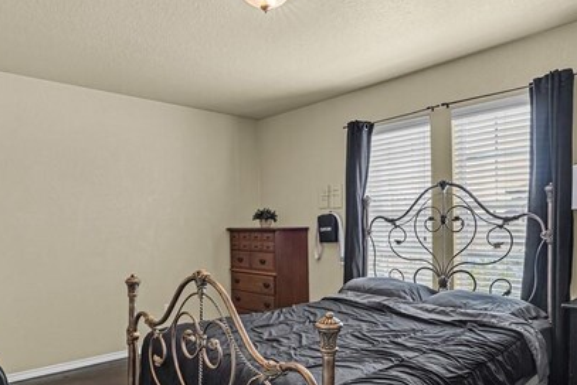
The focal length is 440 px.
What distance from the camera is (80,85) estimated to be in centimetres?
447

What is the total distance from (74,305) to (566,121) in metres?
4.43

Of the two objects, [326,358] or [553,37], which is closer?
[326,358]

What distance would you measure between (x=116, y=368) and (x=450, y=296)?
3120mm

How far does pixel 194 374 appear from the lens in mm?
2173

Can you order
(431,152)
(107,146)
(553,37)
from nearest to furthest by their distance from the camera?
(553,37)
(431,152)
(107,146)

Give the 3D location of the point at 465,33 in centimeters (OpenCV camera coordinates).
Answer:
(125, -111, 312)

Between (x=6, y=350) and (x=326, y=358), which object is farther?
(x=6, y=350)

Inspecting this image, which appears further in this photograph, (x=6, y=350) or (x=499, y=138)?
(x=6, y=350)

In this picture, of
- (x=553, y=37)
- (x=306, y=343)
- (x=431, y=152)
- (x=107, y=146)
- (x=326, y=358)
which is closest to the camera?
(x=326, y=358)

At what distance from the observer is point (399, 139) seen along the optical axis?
412 cm

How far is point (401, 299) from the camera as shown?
3.34 m

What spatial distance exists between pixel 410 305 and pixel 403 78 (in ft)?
6.88

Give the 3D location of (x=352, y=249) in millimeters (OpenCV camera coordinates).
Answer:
(633, 568, 4295)

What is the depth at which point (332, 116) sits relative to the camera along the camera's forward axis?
15.8 feet

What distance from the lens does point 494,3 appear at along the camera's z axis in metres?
2.69

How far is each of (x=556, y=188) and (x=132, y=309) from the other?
2799 mm

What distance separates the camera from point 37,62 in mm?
3839

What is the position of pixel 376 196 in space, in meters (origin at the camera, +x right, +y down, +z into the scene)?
(0.86, 0.04, 4.29)

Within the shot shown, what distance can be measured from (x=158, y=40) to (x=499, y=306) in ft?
9.91

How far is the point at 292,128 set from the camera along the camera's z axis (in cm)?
533

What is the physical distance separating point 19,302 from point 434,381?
12.2 ft

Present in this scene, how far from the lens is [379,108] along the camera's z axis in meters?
4.30
